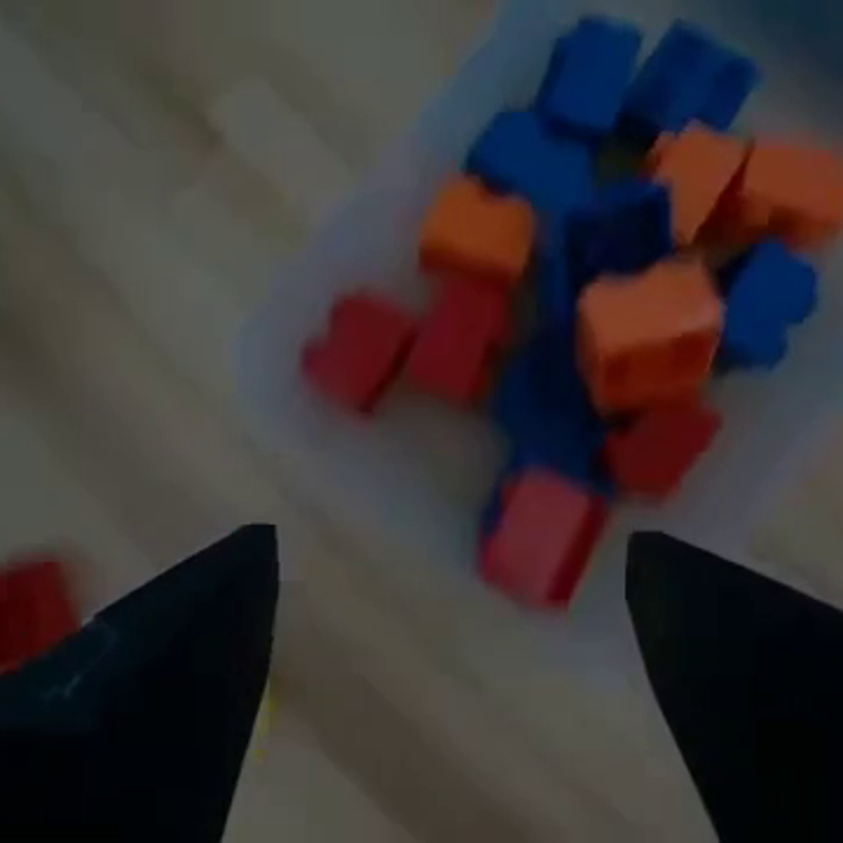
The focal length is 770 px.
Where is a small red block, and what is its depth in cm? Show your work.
Pixel: (659, 446)
Edge pixels: (623, 489), (687, 403)
Apparent size = sqrt((687 - 623)^2 + (489 - 403)^2) = 107 px
Physical size ≈ 3.0 cm
Distance from the camera = focal length * physical size / apparent size = 770 * 3.0 / 107 = 21.6 cm
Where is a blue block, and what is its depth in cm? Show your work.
Pixel: (586, 80)
Edge pixels: (552, 63), (625, 87)
Apparent size = sqrt((625 - 552)^2 + (87 - 63)^2) = 77 px
Physical size ≈ 2.2 cm
Distance from the camera = focal length * physical size / apparent size = 770 * 2.2 / 77 = 22.0 cm
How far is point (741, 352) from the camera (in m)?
0.216
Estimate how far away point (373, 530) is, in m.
0.250
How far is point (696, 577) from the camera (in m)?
0.088
